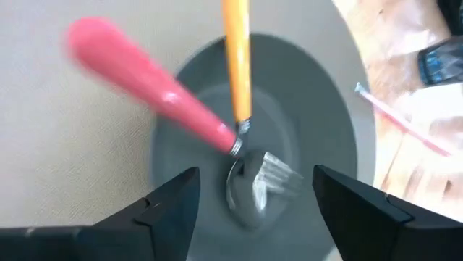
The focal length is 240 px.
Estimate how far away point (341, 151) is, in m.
0.188
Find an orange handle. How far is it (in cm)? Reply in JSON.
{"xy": [235, 14], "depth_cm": 12.0}
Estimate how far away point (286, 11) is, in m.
0.248
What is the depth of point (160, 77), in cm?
9.9
